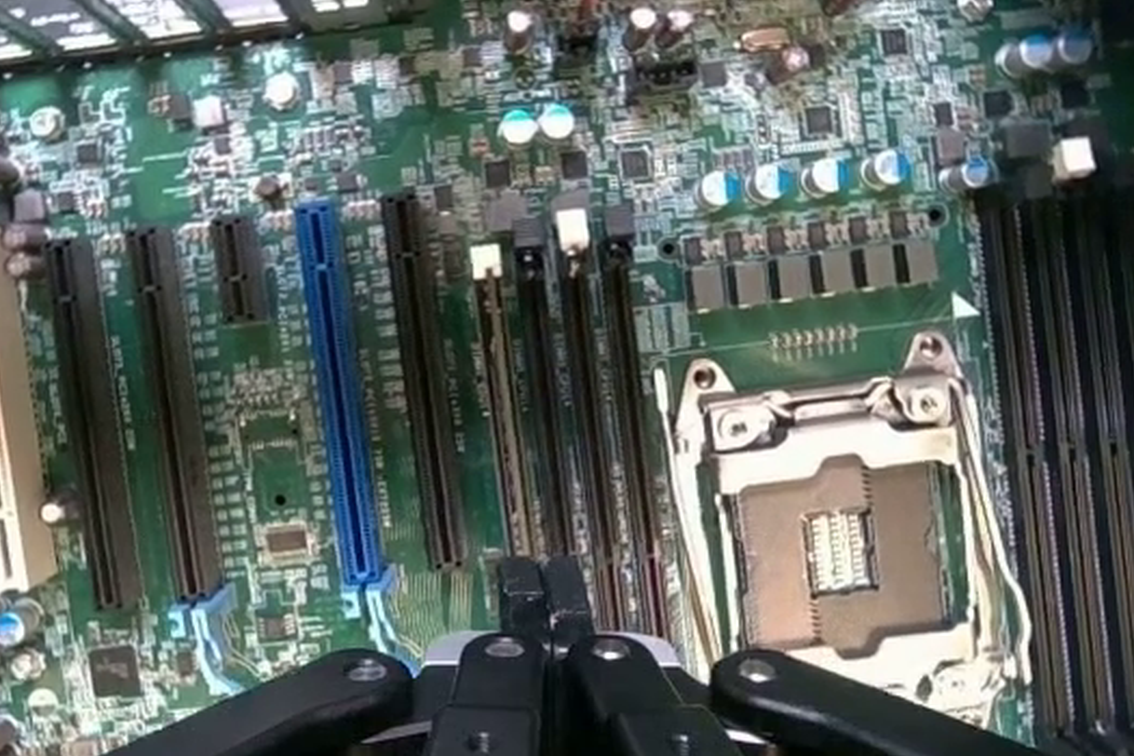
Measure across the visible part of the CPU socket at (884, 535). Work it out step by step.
Actual size ~ 7.5 cm
Endpoints: (686, 559), (995, 522)
Size in the image = sqrt((995 - 686)**2 + (559 - 522)**2) = 311 px
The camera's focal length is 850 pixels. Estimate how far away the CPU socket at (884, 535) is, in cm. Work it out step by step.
Distance from the camera = focal length * actual size / size in the image = 850 * 7.5 / 311 = 20.5 cm
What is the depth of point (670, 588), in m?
0.207
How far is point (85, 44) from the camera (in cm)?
19.7
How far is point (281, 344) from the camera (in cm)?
20.9
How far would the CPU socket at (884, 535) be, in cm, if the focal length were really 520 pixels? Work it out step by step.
Distance from the camera = focal length * actual size / size in the image = 520 * 7.5 / 311 = 12.5 cm
